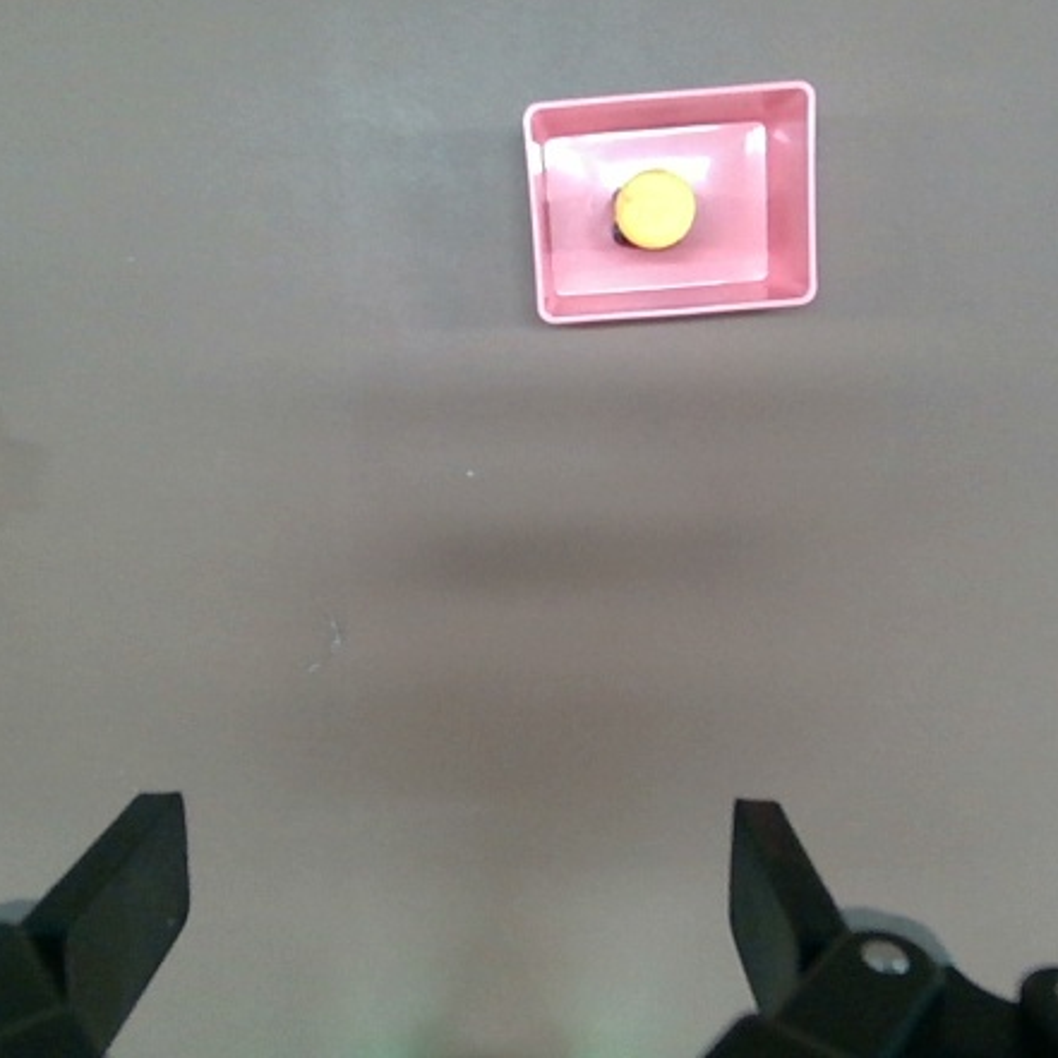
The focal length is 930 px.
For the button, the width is 0.041 meters.
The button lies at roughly 0.455 meters from the camera.
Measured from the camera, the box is 0.494 meters away.
